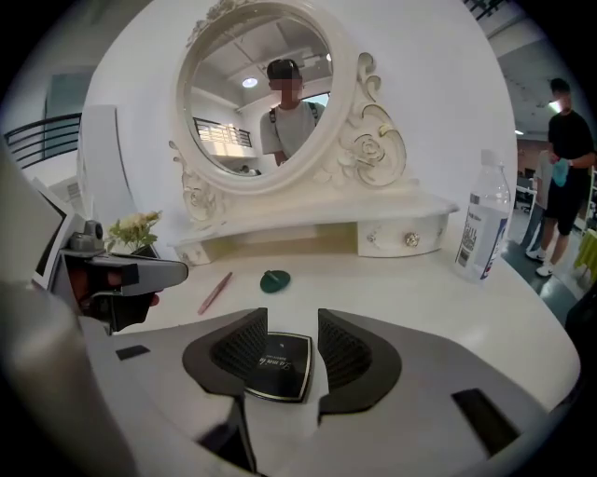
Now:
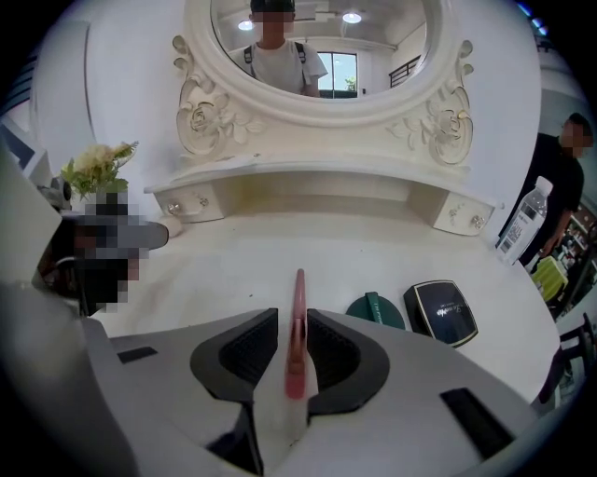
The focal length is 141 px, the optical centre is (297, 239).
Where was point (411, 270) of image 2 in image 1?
[297, 297]
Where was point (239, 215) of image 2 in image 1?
[220, 261]
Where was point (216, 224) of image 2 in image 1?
[207, 266]
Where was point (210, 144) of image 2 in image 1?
[205, 213]
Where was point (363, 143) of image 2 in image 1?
[294, 198]
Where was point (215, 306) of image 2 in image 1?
[186, 308]
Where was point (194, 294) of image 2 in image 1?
[181, 303]
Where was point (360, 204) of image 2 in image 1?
[300, 245]
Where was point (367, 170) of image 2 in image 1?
[270, 227]
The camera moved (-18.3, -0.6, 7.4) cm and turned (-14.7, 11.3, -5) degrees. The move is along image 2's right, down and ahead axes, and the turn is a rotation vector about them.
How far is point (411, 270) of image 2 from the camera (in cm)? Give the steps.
In image 1: (297, 297)
Lens distortion: too large to triangulate
Estimated depth ≈ 13.9 cm
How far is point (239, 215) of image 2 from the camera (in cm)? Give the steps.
In image 1: (220, 261)
Lens distortion: too large to triangulate
Estimated depth ≈ 24.9 cm
